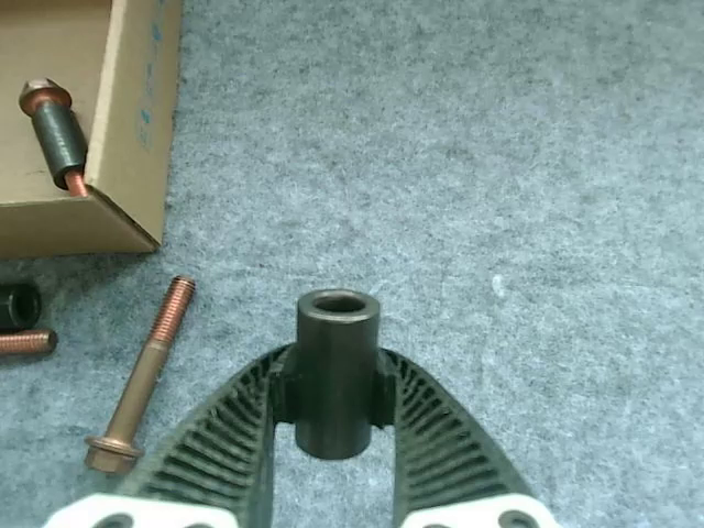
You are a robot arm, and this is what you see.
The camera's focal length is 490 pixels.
* **the spot at pixel (222, 190) camera range:** 22.1 cm.
* **the spot at pixel (263, 283) depth estimate:** 20.6 cm.
* **larger camera distance the spot at pixel (389, 46) or the spot at pixel (573, 290):** The spot at pixel (389, 46).
